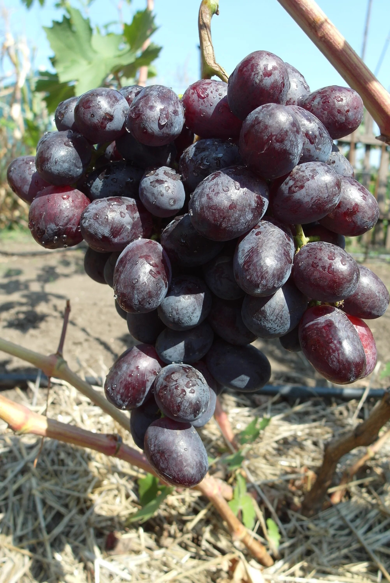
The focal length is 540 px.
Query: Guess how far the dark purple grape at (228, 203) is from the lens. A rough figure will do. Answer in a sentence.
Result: It's 21 cm away.
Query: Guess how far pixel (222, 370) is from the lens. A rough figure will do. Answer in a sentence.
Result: It's 25 cm away.
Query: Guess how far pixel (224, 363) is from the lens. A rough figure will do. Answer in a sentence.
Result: It's 25 cm away.
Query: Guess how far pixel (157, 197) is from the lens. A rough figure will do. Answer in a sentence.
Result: It's 23 cm away.
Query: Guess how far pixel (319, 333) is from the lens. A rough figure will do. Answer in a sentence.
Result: It's 22 cm away.
